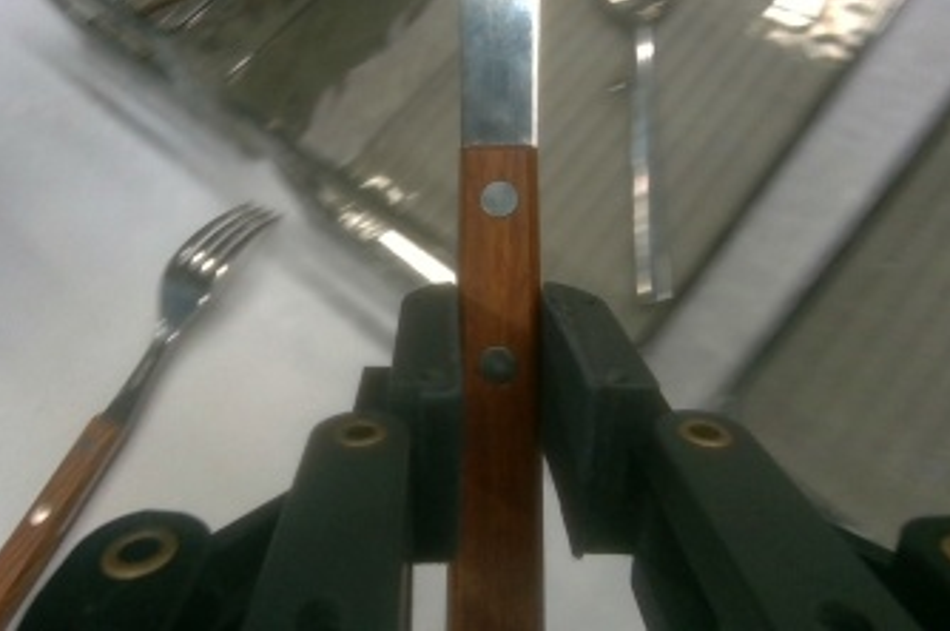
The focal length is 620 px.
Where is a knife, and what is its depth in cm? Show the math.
Position in the image: (496, 575)
Edges: (459, 289), (538, 289)
Apparent size = 538 - 459 = 79 px
Real size: about 1.1 cm
Distance = focal length * real size / apparent size = 620 * 1.1 / 79 = 8.6 cm
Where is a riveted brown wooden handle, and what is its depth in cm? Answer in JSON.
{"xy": [7, 581], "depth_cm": 21.0}
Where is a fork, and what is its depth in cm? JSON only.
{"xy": [197, 265], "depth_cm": 24.3}
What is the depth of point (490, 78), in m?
0.09
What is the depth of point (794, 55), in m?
0.26
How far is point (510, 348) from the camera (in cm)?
8.3
